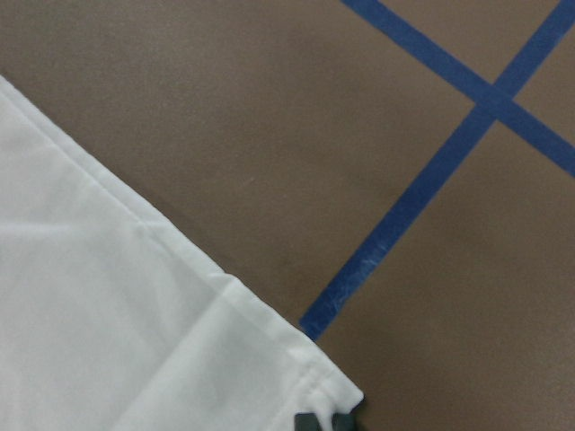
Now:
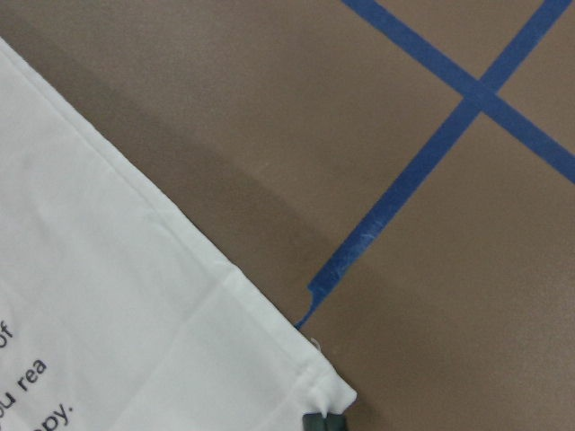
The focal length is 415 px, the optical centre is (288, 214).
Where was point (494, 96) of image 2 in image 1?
[510, 102]
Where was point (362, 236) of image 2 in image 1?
[363, 262]
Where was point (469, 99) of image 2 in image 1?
[482, 105]
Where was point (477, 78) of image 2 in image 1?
[490, 82]
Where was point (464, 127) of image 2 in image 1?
[477, 137]
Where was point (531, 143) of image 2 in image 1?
[554, 155]
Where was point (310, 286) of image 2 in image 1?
[302, 322]
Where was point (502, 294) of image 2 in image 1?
[527, 330]
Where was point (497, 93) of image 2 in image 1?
[513, 99]
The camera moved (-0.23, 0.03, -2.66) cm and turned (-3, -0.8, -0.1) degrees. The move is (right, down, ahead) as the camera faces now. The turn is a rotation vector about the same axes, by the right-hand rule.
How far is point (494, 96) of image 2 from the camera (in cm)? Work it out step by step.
Match in image 1: (510, 102)
Lens distortion: small
Corrected for the turn = (510, 102) rotated by (3, 0.8, 0.1) degrees = (521, 78)
Shift in x = 521 - 494 = 27 px
Pixels from centre = 521 - 288 = 233 px
Depth = (focal length × move right - pixels from centre × move ahead) / shift = (415 × (-0.23) - 233 × (-2.66)) / 27 = (-95.45 - (-619.78)) / 27 = 524.33 / 27 = 19.4 cm
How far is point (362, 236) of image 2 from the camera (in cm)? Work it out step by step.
Match in image 1: (363, 262)
Lens distortion: small
Corrected for the turn = (363, 262) rotated by (3, 0.8, 0.1) degrees = (369, 240)
Shift in x = 369 - 362 = 7 px, too small to triangulate
Depth ≈ 19.1 cm
